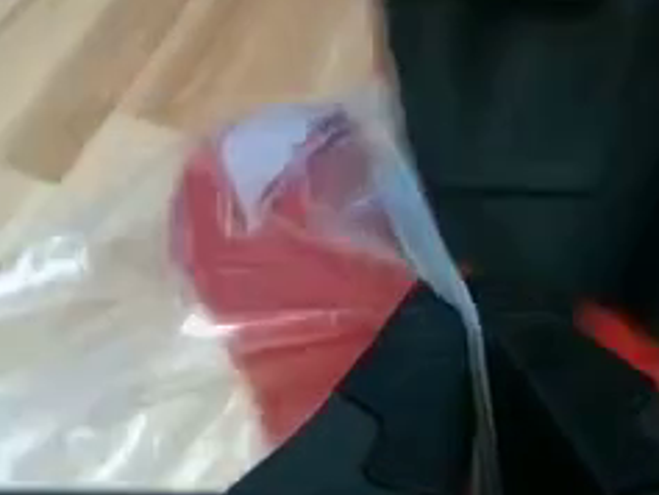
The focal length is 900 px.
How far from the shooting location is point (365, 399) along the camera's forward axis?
0.241 ft

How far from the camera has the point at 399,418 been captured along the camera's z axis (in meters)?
0.070

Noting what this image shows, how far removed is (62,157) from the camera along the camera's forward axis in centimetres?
44.6

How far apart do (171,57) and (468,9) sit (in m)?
0.380

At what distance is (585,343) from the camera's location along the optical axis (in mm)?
83

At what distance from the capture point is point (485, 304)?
3.69 inches

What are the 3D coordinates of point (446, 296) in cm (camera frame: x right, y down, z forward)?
(1.3, 0.5, 9.7)

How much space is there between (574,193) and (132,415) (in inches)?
10.28

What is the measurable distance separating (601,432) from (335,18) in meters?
0.490

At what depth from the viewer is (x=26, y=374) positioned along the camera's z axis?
0.370 metres

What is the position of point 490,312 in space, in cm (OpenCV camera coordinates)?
(1.6, 0.6, 9.2)

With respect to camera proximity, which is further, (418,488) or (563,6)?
(563,6)

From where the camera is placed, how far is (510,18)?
0.140 metres

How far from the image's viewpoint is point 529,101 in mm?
140

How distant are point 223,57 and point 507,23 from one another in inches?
14.93
